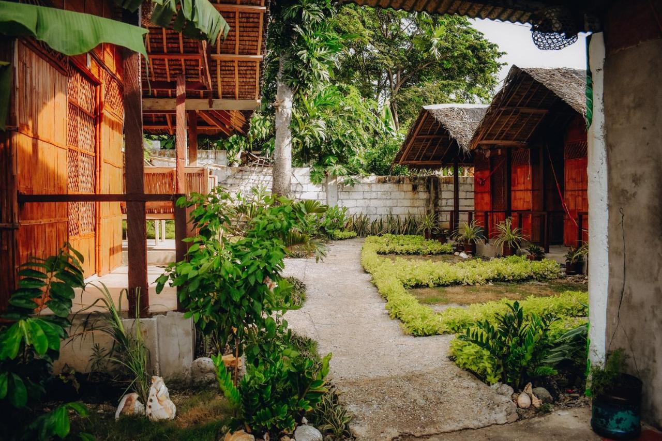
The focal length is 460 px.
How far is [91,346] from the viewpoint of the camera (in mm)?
3547

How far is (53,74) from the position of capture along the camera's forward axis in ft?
13.3

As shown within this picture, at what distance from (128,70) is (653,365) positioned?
4.25 m

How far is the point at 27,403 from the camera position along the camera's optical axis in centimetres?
254

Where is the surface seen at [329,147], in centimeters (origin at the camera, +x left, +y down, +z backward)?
(4, -223, -1402)

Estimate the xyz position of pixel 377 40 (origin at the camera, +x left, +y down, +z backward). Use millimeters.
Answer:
(-2000, -7692, -19766)

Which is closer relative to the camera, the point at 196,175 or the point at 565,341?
the point at 565,341

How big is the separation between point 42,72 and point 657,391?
511cm

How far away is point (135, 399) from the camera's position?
3254 mm

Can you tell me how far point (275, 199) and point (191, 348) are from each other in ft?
4.79

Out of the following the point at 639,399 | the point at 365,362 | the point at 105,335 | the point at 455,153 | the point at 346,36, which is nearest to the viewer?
the point at 639,399

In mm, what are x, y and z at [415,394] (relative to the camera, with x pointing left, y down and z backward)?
(-628, 1290, -3434)

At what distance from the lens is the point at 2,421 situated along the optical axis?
2.42m

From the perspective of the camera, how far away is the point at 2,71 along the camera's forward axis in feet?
7.08

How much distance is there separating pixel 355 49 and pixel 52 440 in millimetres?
19165

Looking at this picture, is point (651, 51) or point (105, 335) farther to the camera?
point (105, 335)

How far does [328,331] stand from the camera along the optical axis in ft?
17.4

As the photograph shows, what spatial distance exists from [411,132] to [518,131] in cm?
299

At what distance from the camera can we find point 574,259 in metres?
8.13

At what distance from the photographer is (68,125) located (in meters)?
4.50

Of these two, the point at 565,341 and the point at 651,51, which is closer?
the point at 651,51

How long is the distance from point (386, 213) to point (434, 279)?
685 centimetres

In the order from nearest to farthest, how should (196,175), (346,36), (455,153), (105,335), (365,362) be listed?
(105,335), (365,362), (196,175), (346,36), (455,153)
